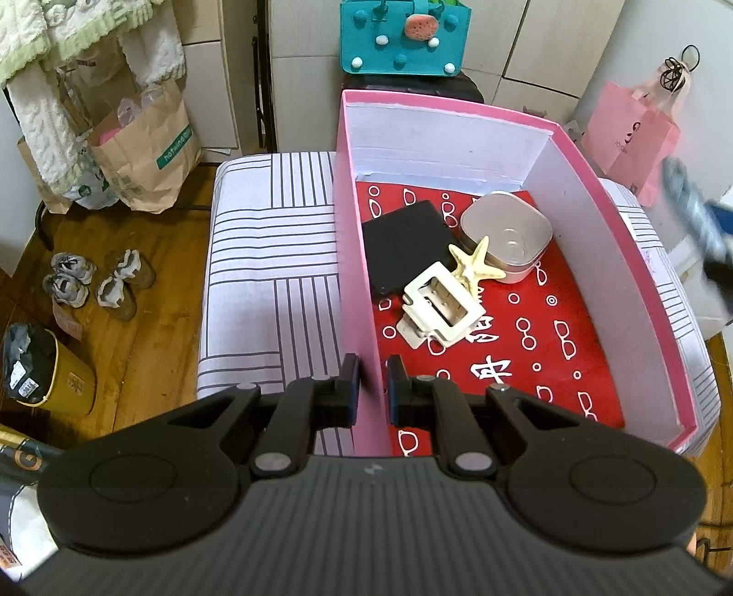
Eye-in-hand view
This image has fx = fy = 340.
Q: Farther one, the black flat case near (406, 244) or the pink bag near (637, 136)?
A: the pink bag
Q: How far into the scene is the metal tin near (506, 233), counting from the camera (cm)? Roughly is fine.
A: approximately 26 centimeters
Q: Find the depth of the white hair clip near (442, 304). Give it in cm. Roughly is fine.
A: approximately 25 centimeters
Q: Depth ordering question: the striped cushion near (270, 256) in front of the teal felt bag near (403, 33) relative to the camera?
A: yes
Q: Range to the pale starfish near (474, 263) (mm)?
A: approximately 253 millimeters
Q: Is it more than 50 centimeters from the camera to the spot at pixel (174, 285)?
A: yes
